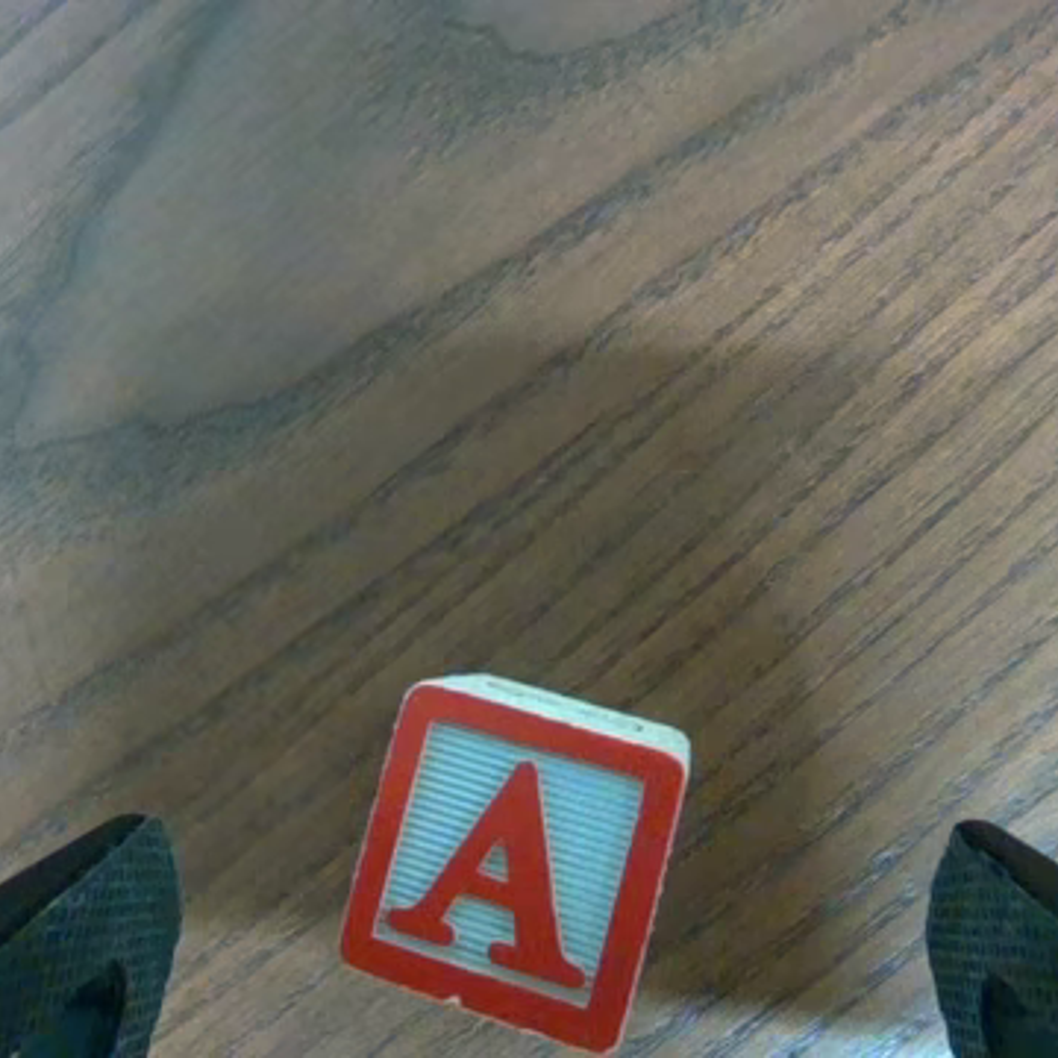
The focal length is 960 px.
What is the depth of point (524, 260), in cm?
13.6
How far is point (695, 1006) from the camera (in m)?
0.119
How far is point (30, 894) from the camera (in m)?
0.075
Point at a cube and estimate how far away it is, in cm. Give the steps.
Location: (533, 780)
Endpoints: (370, 817), (657, 894)
Span in pixels = sqrt((657 - 370)^2 + (894 - 817)^2) = 297 px
True span ≈ 2.9 cm
Depth = focal length * true span / span in pixels = 960 * 2.9 / 297 = 9.4 cm
